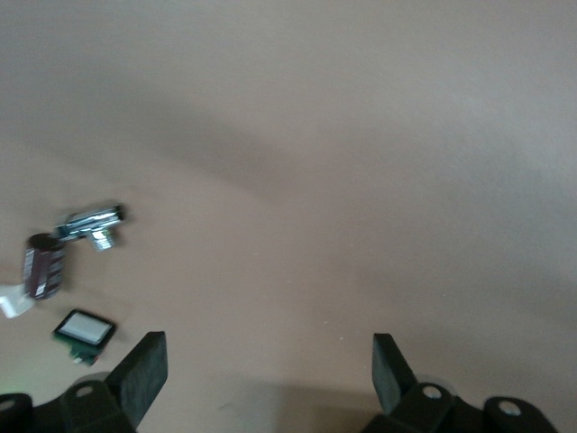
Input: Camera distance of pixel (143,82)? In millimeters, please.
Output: 271 millimeters.
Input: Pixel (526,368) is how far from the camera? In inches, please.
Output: 14.0 inches.
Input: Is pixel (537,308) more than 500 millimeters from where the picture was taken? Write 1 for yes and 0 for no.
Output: 0
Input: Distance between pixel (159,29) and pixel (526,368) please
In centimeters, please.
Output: 45.9 centimeters.
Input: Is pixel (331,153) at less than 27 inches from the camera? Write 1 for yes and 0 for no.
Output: 1
